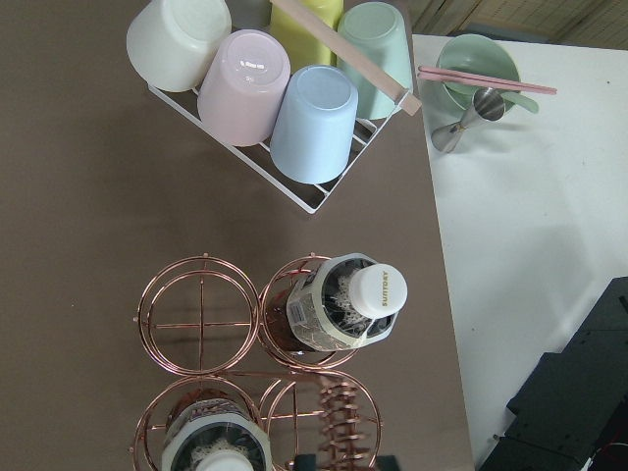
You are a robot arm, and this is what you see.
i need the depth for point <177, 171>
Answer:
48.1 centimetres
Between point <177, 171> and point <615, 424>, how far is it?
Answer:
53.3 centimetres
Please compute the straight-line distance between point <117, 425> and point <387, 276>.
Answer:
30.1 centimetres
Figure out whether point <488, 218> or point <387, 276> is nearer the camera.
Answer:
point <387, 276>
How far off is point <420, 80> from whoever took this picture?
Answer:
68.0 centimetres
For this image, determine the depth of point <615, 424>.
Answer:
47.7 centimetres
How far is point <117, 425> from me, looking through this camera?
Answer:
41.9 centimetres
